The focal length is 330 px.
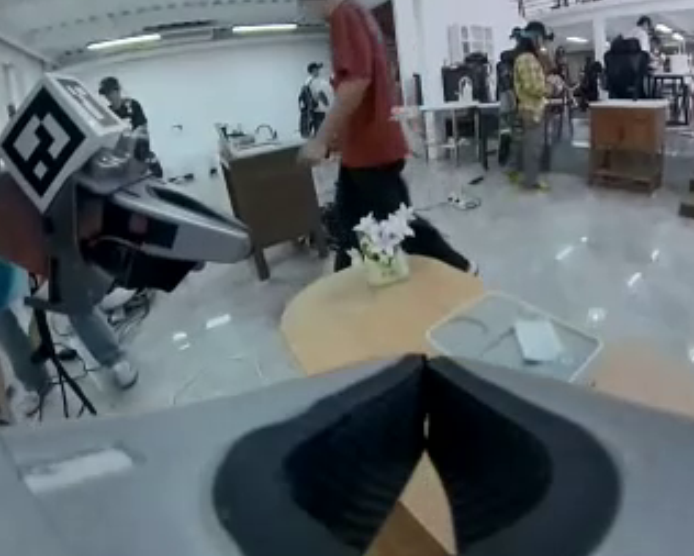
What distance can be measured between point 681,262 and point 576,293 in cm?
72.7

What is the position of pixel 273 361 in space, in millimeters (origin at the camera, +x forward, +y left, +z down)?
(1513, 322, 367)

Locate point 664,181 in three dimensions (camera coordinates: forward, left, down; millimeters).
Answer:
(2101, -2889, -726)

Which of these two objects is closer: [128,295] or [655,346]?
[655,346]

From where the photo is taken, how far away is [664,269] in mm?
1307

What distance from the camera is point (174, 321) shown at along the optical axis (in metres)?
1.921

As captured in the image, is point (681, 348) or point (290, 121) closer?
point (681, 348)

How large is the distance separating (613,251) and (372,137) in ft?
5.183

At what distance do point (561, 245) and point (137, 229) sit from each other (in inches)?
84.83

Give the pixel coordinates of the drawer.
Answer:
(407, 521)

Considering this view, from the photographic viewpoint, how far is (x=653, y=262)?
1376mm

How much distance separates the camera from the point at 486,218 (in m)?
2.375

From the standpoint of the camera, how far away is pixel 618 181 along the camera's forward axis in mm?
2309

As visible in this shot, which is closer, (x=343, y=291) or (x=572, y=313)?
(x=343, y=291)

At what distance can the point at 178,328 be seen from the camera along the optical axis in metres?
1.862

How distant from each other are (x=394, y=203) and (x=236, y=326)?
3.486ft

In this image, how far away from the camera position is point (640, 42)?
2060mm

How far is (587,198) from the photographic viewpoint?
2276 millimetres
